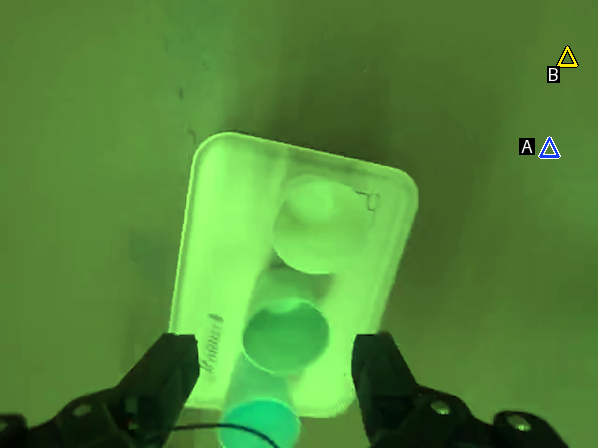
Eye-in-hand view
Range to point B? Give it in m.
Approximately 0.34 metres.
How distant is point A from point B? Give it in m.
Approximately 0.09 metres.
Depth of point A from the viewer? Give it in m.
Approximately 0.37 metres.
